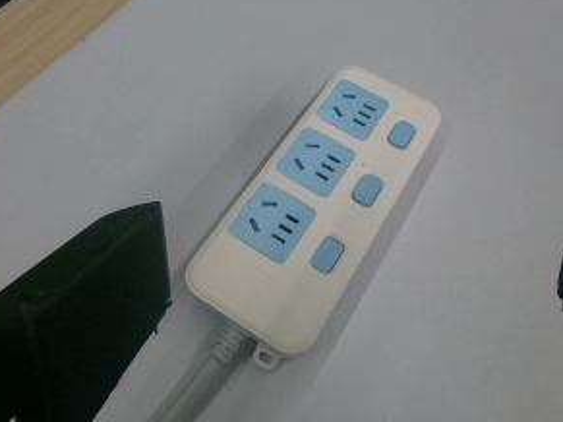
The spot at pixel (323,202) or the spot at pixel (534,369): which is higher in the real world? The spot at pixel (323,202)
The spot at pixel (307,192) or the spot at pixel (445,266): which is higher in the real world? The spot at pixel (307,192)
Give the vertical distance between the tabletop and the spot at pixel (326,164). 3.0 cm
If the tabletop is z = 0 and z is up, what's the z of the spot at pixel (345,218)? 3.0 cm
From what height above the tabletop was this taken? 23.3 cm
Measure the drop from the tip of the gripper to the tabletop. 12.8 cm
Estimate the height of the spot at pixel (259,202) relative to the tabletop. 3.0 cm
